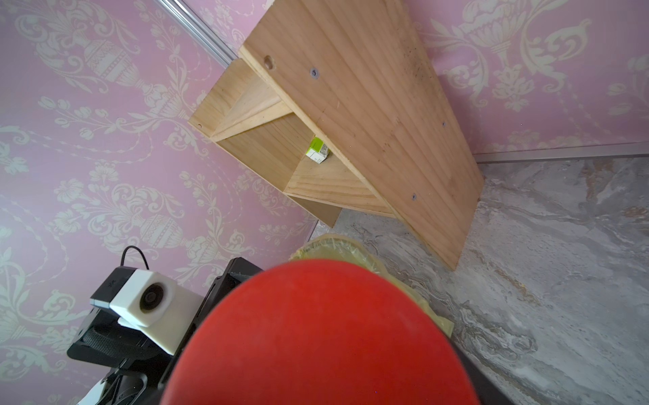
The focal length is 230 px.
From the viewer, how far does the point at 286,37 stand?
0.197 m

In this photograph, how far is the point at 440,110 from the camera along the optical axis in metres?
0.357

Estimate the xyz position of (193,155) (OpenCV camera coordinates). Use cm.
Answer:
(-37.6, -11.7, 65.2)

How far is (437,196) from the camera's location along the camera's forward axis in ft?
1.238

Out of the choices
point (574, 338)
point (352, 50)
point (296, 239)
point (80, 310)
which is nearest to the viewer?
point (352, 50)

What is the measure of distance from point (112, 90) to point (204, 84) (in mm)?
208

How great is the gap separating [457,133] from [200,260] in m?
0.727

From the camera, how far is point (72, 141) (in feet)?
1.658

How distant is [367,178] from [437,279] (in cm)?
30.7

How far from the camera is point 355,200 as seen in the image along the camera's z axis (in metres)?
0.414

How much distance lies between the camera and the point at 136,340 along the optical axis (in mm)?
246

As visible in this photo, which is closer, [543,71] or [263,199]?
[543,71]

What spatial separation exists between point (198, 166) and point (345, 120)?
0.570 metres

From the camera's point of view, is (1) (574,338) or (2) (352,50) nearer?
(2) (352,50)

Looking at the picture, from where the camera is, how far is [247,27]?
563mm

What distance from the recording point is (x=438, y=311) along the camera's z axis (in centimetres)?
42.9

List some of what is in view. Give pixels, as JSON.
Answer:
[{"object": "lid", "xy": [315, 333]}]

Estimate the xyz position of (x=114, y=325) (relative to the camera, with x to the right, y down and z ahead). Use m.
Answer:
(-0.223, 0.126, 0.241)
